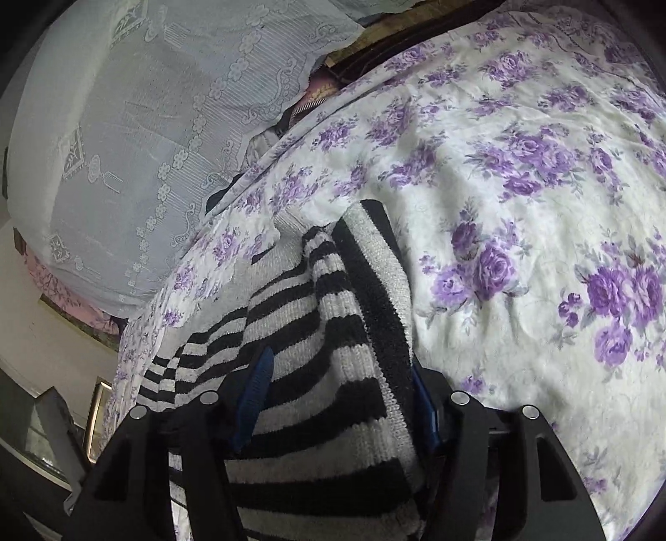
Q: What's the distance to the striped knit garment @ 333,333 from the camera position (centimeters)? Just the number.
A: 10.0
Q: Give me the direct distance from the floral bedsheet @ 541,208 to the striped knit garment @ 333,333. Measure in centimeters. Just the number.
A: 11.1
Q: How much extra depth does pixel 363,192 have over pixel 216,436 (centimeters)? Just the number.
A: 14.2
Q: Looking at this photo, what's the depth of the floral bedsheet @ 541,208 (centimeters)? Just the number.
A: 8.7
Q: Which of pixel 386,217 and pixel 356,382 is the camera farther from?
A: pixel 386,217
Q: How far is it from pixel 540,276 over to pixel 450,363 (centimeters)? Just the number.
A: 4.9
Q: Estimate depth: pixel 319,387. Measure in centimeters. Just the number.
A: 9.8
Q: Pixel 540,276 is how far from the camera (centimeters)? Just the number.
A: 7.5
